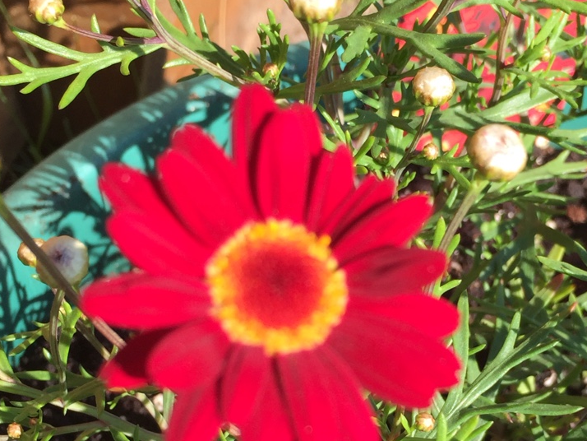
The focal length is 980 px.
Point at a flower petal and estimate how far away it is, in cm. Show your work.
Pixel: (395, 360)
Edge pixels: (331, 334), (453, 385)
Size in the image = √((453 − 331)² + (385 − 334)²) = 132 px
Physical size ≈ 1.6 cm
Distance from the camera = focal length × physical size ÷ size in the image = 980 × 1.6 ÷ 132 = 11.9 cm
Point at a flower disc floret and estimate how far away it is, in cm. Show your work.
Pixel: (277, 286)
Edge pixels: (214, 255), (339, 319)
Size in the image = √((339 − 214)² + (319 − 255)²) = 140 px
Physical size ≈ 1.9 cm
Distance from the camera = focal length × physical size ÷ size in the image = 980 × 1.9 ÷ 140 = 13.3 cm
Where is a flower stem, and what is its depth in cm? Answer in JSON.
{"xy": [44, 261], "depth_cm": 11.5}
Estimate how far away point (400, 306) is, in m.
0.121
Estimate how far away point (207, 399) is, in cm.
11.4
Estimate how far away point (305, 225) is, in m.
0.132
